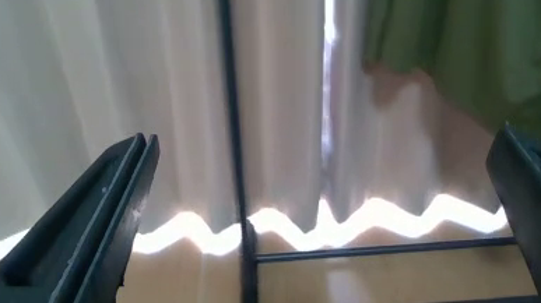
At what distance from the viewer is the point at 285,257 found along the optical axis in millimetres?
1042

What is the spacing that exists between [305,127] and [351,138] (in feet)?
0.346

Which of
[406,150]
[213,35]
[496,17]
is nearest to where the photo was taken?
[496,17]

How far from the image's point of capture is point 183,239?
3.672 ft

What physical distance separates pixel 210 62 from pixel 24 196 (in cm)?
55.3

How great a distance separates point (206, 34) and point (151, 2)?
0.354 feet

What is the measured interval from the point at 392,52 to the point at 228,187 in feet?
1.540

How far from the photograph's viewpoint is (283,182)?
105.4cm

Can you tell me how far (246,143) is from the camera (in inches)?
39.50

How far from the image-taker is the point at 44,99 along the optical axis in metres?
0.928

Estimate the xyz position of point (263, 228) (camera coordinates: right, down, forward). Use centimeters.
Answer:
(-1.6, 18.9, 113.0)

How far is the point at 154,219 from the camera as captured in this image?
110.4 cm

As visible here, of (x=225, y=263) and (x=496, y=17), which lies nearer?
(x=496, y=17)

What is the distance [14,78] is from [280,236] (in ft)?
2.127

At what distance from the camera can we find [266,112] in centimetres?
97.0

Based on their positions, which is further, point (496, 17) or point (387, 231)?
point (387, 231)

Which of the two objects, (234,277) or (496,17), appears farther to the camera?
(234,277)

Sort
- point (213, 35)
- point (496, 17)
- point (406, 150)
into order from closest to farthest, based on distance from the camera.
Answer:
point (496, 17) → point (213, 35) → point (406, 150)

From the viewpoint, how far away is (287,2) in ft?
2.681

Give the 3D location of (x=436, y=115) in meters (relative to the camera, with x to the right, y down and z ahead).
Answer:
(0.349, -0.076, 0.952)

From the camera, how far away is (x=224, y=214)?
1.087 metres

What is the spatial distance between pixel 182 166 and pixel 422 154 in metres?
0.538

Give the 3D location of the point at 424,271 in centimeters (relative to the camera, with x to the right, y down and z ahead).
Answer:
(33.9, 26.5, 99.1)
